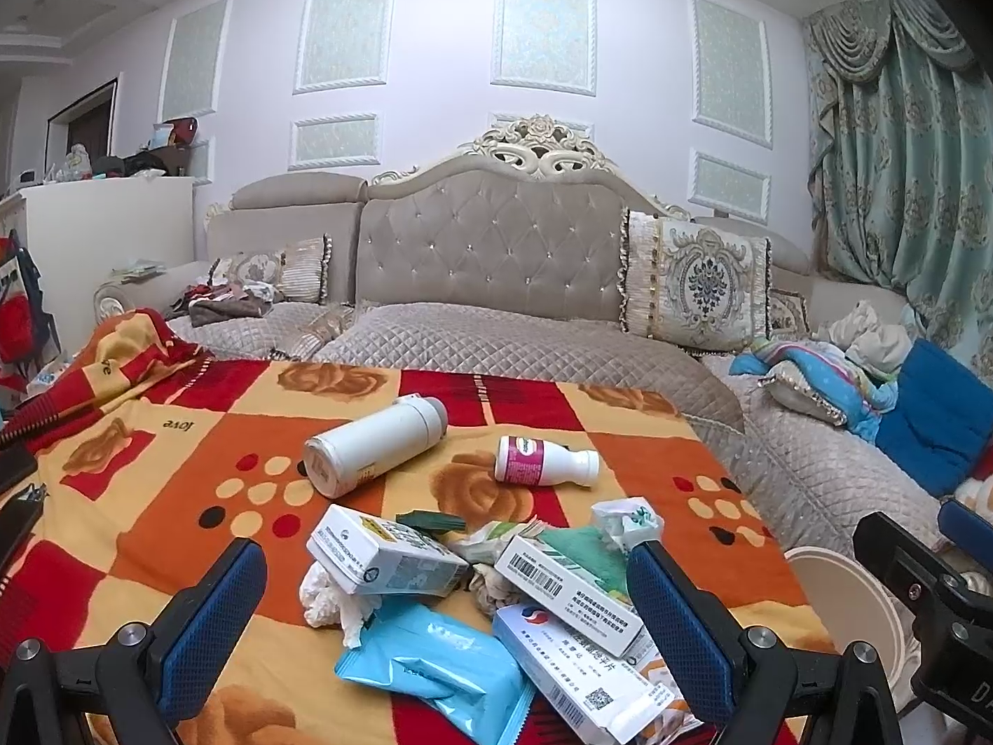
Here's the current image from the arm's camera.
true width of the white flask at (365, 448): 0.061 m
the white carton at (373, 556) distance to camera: 0.228 m
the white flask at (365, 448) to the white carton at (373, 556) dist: 0.204 m
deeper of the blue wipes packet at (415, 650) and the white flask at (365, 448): The white flask
